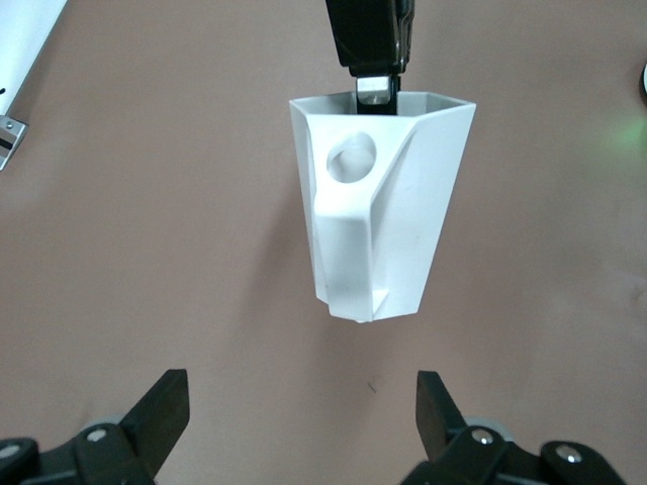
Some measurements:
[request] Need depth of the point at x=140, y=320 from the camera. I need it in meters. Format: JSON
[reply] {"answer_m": 0.581}
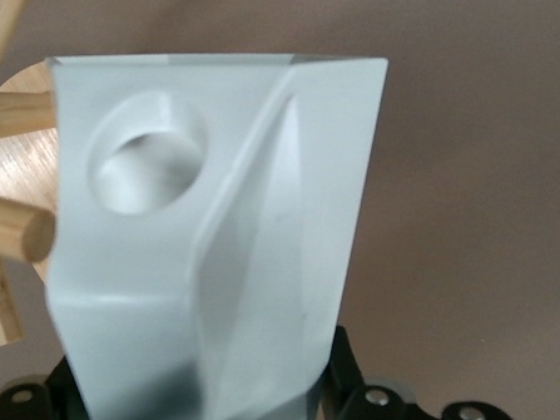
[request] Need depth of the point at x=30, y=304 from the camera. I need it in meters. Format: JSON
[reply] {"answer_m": 0.364}
